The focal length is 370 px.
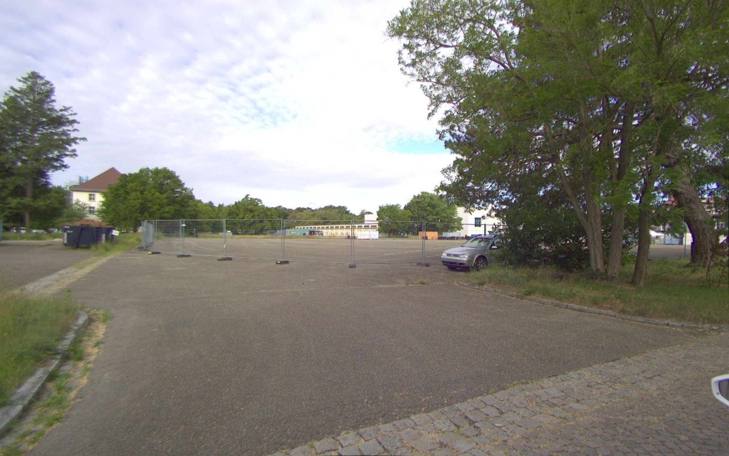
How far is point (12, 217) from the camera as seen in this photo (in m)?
71.1

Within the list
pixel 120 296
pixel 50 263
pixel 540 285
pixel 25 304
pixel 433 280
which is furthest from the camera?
pixel 50 263

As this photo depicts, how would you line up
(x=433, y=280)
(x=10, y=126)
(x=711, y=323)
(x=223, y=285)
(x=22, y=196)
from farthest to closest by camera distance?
(x=22, y=196)
(x=10, y=126)
(x=433, y=280)
(x=223, y=285)
(x=711, y=323)

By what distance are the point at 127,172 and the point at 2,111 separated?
85.3 feet

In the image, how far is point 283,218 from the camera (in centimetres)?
1744

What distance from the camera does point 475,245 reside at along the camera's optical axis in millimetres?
15285

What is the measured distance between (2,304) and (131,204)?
71483mm

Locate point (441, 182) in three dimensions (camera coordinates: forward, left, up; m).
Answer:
(12.50, -2.47, 1.55)

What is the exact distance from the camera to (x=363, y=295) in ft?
29.2

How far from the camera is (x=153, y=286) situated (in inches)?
382

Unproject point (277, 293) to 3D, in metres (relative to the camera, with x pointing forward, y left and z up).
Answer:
(8.82, 2.13, -1.43)

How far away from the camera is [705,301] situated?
7707mm

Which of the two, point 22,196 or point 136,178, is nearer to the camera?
point 136,178

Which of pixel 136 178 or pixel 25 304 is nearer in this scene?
pixel 25 304

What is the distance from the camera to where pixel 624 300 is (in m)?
7.82

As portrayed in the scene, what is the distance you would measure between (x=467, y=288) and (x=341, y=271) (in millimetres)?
5092

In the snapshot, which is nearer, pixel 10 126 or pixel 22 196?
pixel 10 126

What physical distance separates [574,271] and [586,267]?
0.42 meters

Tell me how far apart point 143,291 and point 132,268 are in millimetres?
5380

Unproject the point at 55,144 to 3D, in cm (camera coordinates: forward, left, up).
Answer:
(6900, 5751, 1534)

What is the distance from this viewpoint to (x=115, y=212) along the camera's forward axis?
69.6 metres

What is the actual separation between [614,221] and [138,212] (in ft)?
241

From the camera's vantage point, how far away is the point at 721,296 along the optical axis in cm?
817
